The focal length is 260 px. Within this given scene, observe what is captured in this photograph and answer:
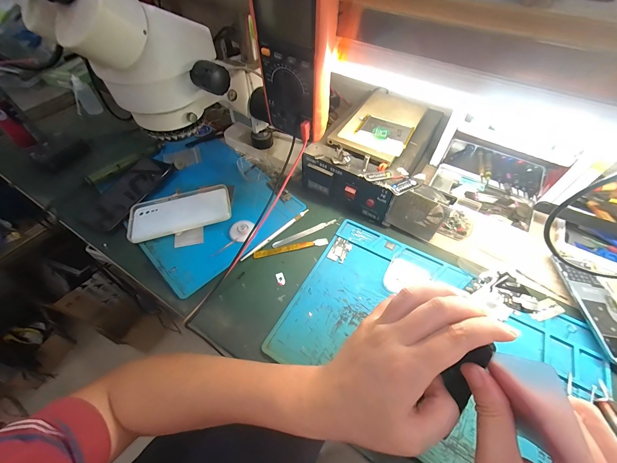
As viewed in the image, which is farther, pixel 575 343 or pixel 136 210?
pixel 136 210

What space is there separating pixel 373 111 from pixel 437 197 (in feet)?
0.678

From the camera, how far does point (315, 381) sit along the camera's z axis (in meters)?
0.222

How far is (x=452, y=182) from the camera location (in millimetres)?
518

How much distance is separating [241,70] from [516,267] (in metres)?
0.519

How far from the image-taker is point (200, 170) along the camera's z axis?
53.3cm

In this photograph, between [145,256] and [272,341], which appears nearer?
[272,341]

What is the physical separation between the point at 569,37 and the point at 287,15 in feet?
0.778

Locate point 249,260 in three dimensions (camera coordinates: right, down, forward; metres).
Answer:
(-0.092, 0.046, 0.409)

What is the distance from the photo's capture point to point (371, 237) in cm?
43.4

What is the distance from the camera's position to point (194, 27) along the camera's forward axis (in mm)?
268

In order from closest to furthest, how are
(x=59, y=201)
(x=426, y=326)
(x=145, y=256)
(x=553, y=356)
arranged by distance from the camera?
1. (x=426, y=326)
2. (x=553, y=356)
3. (x=145, y=256)
4. (x=59, y=201)

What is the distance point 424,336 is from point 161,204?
1.494ft

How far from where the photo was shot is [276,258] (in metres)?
0.412

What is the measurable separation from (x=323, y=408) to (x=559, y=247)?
18.45 inches

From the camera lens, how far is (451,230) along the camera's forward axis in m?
0.439

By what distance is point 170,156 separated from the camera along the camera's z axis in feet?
1.815

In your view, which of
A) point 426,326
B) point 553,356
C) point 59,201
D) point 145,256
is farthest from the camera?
point 59,201

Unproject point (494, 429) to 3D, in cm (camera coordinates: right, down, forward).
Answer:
(11.7, 12.4, 16.4)

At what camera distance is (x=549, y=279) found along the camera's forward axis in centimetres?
39.5

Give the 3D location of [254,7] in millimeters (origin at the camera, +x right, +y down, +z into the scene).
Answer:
(-55, -228, 266)

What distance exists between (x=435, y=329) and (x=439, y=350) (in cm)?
1.5

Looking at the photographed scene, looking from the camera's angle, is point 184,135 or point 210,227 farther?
point 210,227
